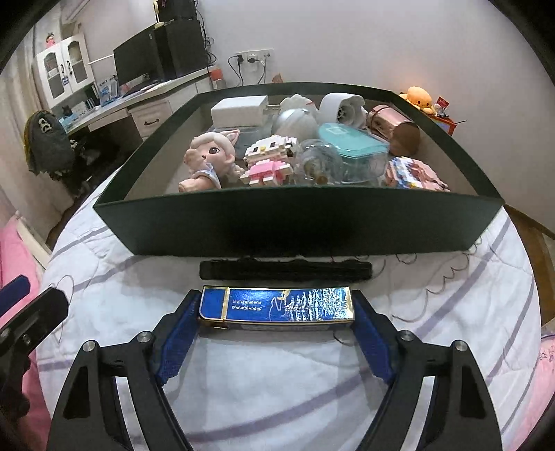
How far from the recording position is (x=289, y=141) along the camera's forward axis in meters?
0.156

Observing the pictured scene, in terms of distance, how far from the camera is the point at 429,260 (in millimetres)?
120

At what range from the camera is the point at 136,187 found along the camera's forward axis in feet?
0.478

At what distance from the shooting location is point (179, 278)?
12.9 cm

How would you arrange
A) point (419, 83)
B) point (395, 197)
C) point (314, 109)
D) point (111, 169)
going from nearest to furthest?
1. point (395, 197)
2. point (314, 109)
3. point (419, 83)
4. point (111, 169)

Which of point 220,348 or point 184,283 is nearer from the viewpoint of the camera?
point 220,348

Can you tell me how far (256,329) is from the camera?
0.104 meters

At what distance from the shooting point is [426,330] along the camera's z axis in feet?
0.301

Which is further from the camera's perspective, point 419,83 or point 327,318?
point 419,83

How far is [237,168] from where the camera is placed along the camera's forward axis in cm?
16.9

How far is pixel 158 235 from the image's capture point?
0.393 feet

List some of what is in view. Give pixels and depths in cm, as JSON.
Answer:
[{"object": "flat blue box", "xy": [276, 307], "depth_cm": 10.1}, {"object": "dark green tray", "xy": [295, 226], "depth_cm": 10.8}, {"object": "white striped quilt", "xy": [260, 389], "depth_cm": 8.7}, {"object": "doll", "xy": [208, 158], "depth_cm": 14.8}, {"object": "copper-coloured cylinder", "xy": [394, 127], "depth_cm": 17.5}, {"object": "teal-lidded container", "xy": [352, 142], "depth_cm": 14.8}]

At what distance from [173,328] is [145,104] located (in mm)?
1172

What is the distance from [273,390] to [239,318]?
0.041 metres

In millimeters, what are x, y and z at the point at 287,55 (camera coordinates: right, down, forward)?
(77, -1046, 896)

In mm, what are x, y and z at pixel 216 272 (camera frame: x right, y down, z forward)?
(-33, 20, 121)

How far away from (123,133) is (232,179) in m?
2.326

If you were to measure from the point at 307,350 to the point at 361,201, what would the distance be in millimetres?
78
